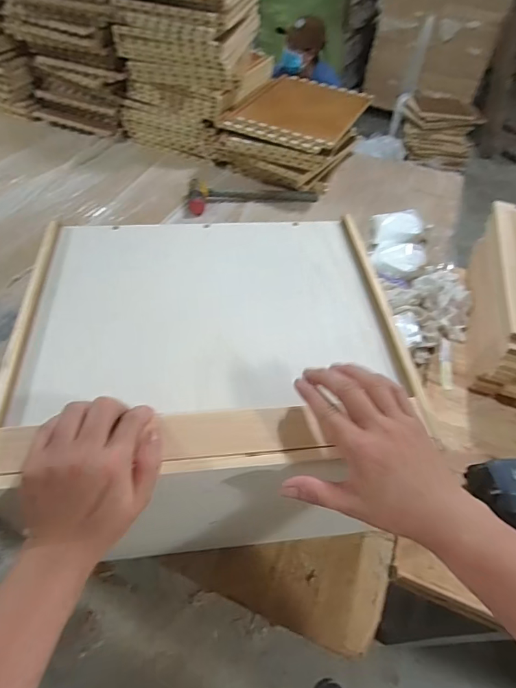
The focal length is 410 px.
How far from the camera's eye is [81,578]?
0.960ft

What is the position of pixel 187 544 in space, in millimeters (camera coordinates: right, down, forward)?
(-85, 241, 492)

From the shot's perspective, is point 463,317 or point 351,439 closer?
point 351,439

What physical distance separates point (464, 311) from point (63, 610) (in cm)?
78.7

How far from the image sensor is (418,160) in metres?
2.490

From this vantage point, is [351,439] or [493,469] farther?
[493,469]

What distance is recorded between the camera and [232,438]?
348 mm

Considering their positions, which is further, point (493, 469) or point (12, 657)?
point (493, 469)

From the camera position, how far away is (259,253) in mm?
512

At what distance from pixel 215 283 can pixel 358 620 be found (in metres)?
0.444

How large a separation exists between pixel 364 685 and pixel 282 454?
3.658ft

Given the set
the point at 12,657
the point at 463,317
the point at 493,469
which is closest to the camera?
the point at 12,657

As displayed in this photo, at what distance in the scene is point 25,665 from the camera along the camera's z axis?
268mm

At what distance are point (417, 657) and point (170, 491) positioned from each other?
107.0cm

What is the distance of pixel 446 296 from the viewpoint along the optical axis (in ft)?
2.629

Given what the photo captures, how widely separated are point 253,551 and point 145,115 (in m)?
1.083

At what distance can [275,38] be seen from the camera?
2.389 metres

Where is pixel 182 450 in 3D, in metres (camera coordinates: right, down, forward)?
(-0.062, 0.087, 0.335)

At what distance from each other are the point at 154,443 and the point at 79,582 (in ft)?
0.355

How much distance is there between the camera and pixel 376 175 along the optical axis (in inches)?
43.51

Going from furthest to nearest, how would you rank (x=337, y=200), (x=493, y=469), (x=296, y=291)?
(x=337, y=200) > (x=493, y=469) > (x=296, y=291)

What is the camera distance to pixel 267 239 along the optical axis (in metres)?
0.527

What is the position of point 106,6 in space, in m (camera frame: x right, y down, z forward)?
(-0.351, -0.779, 0.945)
